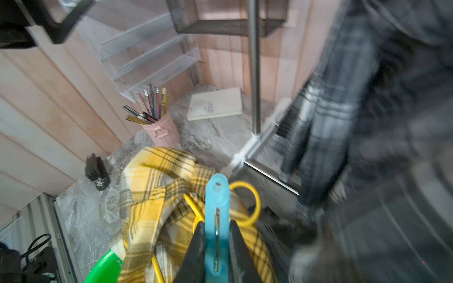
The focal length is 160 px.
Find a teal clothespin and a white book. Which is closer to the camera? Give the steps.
Teal clothespin: at (216, 214), depth ≈ 7.5 cm
White book: at (220, 103), depth ≈ 63.8 cm
Depths: 7.5 < 63.8
Closer: teal clothespin
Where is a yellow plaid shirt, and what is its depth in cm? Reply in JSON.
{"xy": [162, 174], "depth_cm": 30.0}
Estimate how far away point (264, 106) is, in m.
0.597
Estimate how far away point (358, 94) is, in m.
0.158
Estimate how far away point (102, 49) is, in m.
0.468
